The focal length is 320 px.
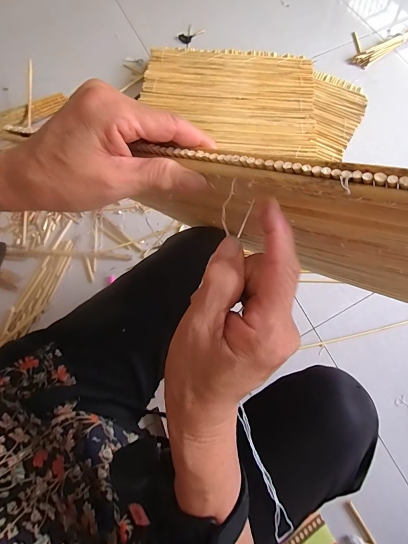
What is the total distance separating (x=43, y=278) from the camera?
922mm

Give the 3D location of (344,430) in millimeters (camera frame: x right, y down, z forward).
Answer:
(150, 160, 340)

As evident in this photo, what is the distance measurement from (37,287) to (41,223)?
0.601ft

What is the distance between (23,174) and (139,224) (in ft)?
2.378

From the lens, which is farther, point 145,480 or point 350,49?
point 350,49

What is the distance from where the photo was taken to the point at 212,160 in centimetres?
21.0

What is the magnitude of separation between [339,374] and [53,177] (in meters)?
0.360

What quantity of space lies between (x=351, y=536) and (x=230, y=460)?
698 millimetres

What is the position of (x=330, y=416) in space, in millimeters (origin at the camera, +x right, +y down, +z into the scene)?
(142, 152, 356)

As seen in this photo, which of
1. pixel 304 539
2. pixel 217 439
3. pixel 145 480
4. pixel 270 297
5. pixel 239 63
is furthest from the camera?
pixel 239 63

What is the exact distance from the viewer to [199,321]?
0.192m

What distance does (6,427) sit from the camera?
0.293 m

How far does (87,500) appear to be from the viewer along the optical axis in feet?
1.110

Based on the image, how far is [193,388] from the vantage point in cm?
19.8

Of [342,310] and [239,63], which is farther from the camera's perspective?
[239,63]

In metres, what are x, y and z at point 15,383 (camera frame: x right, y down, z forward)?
(-0.212, 0.121, 0.431)

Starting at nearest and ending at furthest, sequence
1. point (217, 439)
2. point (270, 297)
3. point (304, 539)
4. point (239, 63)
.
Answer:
point (270, 297)
point (217, 439)
point (304, 539)
point (239, 63)

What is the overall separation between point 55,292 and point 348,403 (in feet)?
2.526

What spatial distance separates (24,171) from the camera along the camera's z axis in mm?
210

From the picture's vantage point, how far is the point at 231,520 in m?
0.232

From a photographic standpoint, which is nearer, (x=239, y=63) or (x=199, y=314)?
(x=199, y=314)

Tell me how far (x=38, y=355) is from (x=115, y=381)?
0.098m

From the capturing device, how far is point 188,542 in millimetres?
232
